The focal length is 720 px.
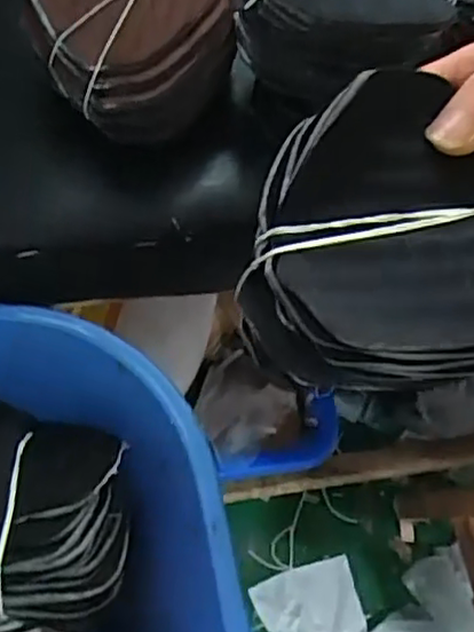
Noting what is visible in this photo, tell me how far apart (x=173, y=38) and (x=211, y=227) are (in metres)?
0.098

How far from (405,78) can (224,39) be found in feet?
0.418

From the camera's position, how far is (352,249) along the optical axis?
250 millimetres

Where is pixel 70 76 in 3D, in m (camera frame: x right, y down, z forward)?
(-0.083, -0.119, 0.343)

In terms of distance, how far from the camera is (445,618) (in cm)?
97.6

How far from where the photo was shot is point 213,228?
376mm

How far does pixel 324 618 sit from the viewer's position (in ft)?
3.182

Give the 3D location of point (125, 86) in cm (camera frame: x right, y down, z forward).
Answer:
(-5.4, -11.0, 33.4)

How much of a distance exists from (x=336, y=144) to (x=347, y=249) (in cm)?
3.6

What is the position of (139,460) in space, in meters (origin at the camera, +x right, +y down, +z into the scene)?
(-0.052, 0.075, 0.384)

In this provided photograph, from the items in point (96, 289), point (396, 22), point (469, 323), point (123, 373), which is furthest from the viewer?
point (96, 289)

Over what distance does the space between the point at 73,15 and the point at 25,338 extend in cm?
17.2

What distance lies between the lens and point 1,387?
40.0cm

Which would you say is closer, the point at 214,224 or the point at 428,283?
the point at 428,283

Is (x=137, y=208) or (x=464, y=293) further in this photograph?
(x=137, y=208)

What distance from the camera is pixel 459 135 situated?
0.252m

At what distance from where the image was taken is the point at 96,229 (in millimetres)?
370

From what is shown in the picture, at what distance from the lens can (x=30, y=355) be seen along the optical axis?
0.380 metres

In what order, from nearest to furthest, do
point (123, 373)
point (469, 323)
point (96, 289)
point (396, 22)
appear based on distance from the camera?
point (469, 323) → point (396, 22) → point (123, 373) → point (96, 289)

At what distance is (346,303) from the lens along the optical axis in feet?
0.790

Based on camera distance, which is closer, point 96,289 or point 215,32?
point 215,32

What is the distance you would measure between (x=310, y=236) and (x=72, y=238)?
0.164 meters

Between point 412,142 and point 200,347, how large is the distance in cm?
68.8
